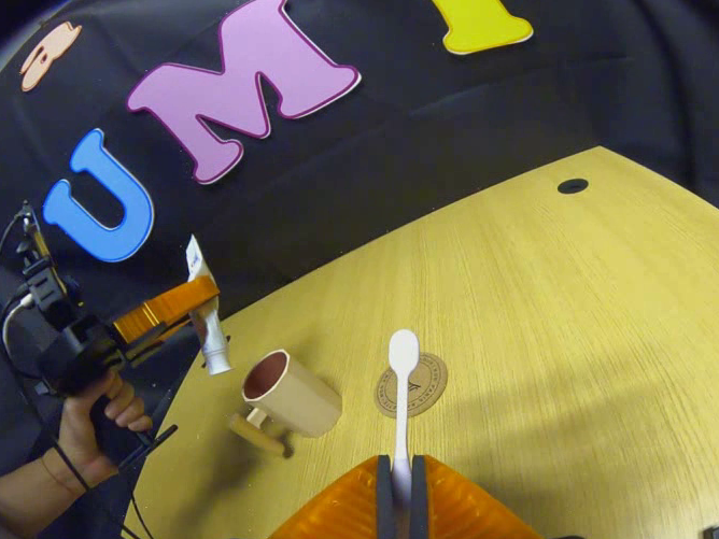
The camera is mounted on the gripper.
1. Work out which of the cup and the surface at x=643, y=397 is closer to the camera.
The surface at x=643, y=397
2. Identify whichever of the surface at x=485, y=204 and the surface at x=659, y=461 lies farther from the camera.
The surface at x=485, y=204
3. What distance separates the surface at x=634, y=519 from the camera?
4.2 in
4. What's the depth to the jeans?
I don't see any jeans in this image.
